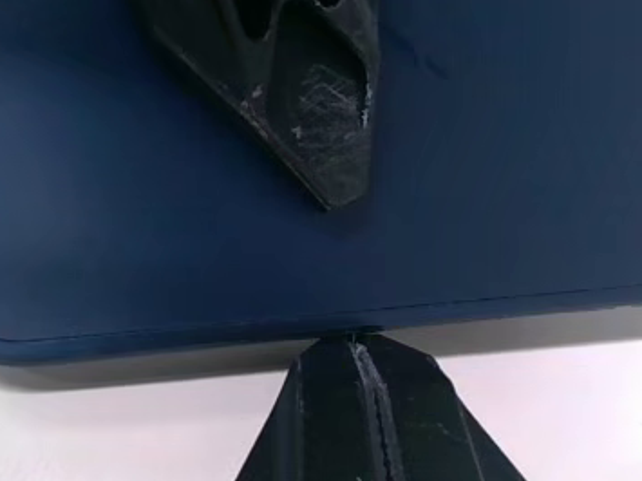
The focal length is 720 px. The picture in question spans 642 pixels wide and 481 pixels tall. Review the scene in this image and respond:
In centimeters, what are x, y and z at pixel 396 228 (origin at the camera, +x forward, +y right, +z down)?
(9.5, 1.0, -0.1)

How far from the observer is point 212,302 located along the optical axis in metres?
0.088

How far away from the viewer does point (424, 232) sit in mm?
97

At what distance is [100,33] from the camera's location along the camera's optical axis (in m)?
0.083

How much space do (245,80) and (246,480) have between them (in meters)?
0.042

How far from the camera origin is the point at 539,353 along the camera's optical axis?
0.408ft

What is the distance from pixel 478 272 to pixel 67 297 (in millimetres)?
54

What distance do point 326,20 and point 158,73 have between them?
0.020m

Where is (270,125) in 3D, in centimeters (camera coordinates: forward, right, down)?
(8.3, -0.6, -1.3)

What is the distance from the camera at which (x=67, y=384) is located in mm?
97

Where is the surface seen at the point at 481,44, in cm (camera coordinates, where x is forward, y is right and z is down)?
(9.9, 2.1, -2.6)

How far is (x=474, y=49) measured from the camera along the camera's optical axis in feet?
0.324

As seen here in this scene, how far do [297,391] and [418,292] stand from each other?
0.028 meters

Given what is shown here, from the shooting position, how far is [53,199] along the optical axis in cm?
8.1

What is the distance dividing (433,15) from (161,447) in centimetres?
7.0

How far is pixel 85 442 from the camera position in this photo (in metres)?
0.097

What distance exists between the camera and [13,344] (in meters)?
0.081

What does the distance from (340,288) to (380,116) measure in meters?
0.023
